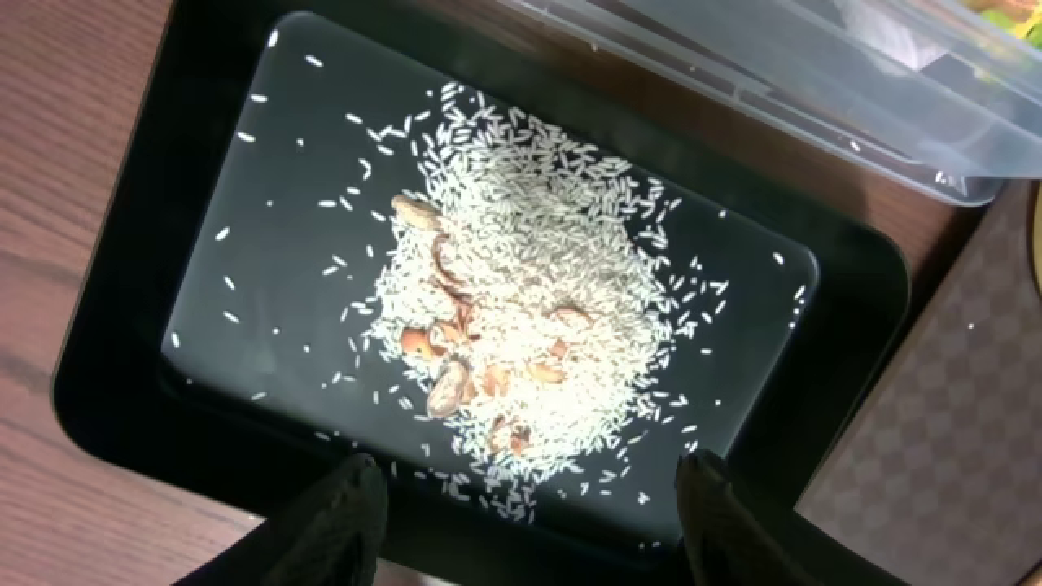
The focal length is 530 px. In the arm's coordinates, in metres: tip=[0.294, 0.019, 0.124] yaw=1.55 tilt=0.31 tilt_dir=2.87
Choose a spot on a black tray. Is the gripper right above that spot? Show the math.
Black tray: at (218, 448)
Going straight down, the gripper lands at: (499, 328)
Offset right in the picture ≈ -0.114 m
Offset up in the picture ≈ -0.048 m
Picture right, in the arm's axes = (cos(yaw), sin(yaw)) = (cos(1.55), sin(1.55)) = (0.021, 1.000)
Picture up, in the arm's axes = (-sin(yaw), cos(yaw)) = (-1.000, 0.021)
Move = offset right × picture right + offset up × picture up = -0.114 × (0.021, 1.000) + (-0.048) × (-1.000, 0.021) = (0.046, -0.115) m
Goal = tip + move = (0.294, 0.019) + (0.046, -0.115) = (0.340, -0.096) m
Length of the move = √(0.046² + (-0.115)²) = 0.124 m
Lined up (within 0.02 m)? 0.124 ≥ 0.02, so no
